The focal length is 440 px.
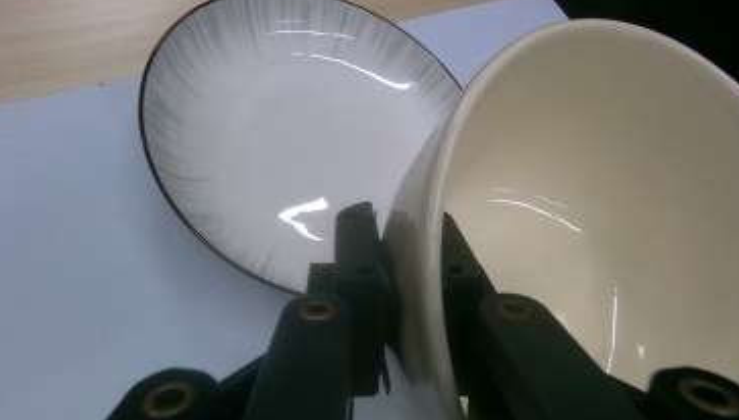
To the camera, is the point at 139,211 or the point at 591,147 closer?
the point at 591,147

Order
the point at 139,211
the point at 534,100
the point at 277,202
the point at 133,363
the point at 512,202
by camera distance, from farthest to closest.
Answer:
the point at 277,202
the point at 139,211
the point at 133,363
the point at 512,202
the point at 534,100

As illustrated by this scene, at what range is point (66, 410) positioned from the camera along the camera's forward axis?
0.151 metres

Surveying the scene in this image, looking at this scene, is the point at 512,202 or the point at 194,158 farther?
the point at 194,158

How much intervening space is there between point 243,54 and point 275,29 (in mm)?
25

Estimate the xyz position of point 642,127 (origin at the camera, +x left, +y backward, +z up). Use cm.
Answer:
(-6.9, -11.5, 2.1)

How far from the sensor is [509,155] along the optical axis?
0.123 m

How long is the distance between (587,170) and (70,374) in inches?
7.41

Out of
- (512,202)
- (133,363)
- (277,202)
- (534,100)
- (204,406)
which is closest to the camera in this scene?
(204,406)

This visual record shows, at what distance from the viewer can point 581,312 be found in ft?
0.428

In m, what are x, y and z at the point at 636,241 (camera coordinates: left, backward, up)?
(-0.075, -0.128, -0.009)

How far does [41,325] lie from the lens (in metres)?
0.158

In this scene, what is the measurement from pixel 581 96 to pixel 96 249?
0.183 m

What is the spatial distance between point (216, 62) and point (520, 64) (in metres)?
0.173

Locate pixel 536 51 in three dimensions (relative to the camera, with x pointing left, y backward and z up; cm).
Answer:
(-3.5, -9.5, 3.3)

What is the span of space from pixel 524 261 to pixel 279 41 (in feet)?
0.607

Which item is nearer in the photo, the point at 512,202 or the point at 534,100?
the point at 534,100

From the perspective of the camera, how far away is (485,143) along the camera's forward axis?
115 mm

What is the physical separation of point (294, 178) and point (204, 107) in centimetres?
5.6

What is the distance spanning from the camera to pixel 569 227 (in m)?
0.136

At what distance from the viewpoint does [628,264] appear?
0.130m

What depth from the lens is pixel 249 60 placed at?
235 millimetres

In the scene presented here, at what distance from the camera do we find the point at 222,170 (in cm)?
20.7
